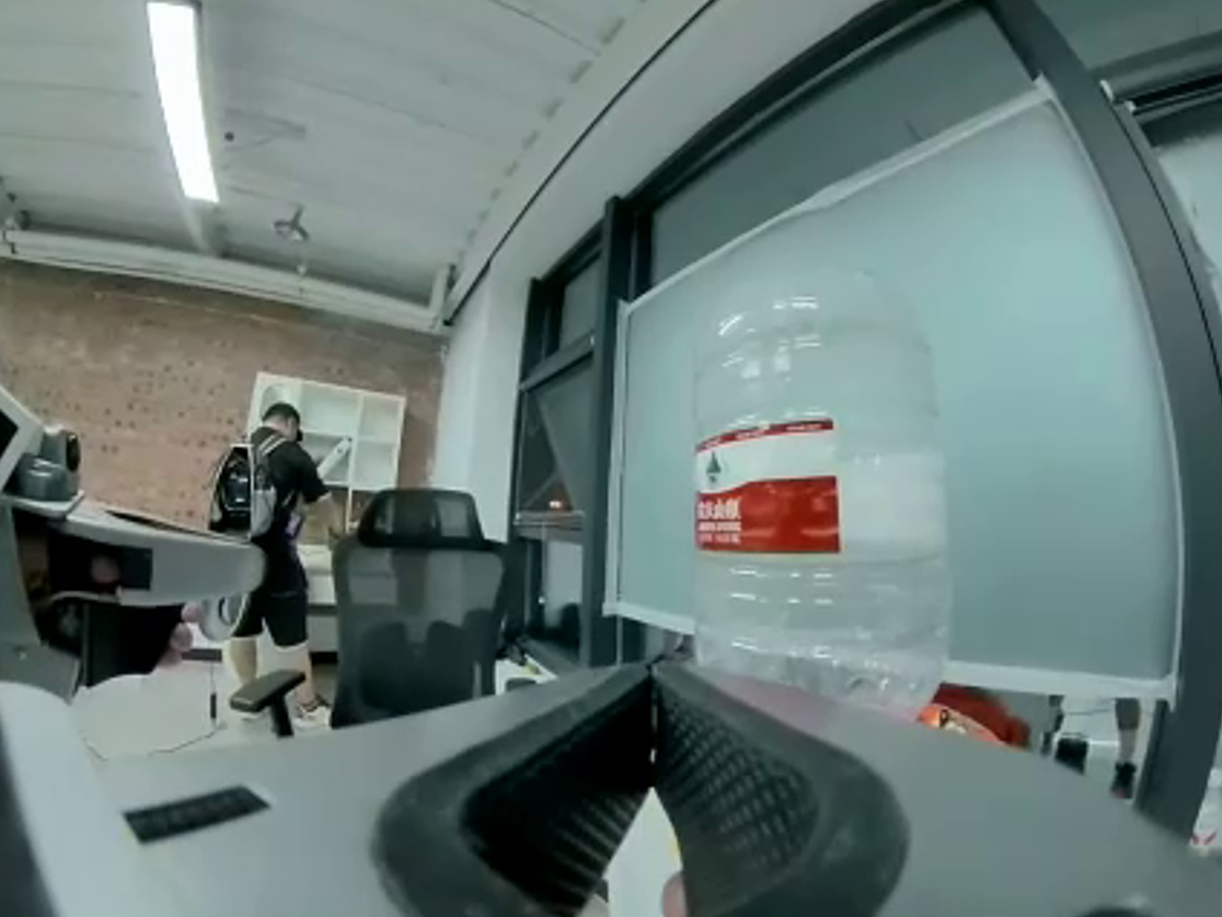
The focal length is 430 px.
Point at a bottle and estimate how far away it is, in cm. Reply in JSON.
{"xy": [819, 462], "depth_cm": 30.8}
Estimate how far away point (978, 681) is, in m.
0.673
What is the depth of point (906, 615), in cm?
28.6
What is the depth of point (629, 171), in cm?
171.3
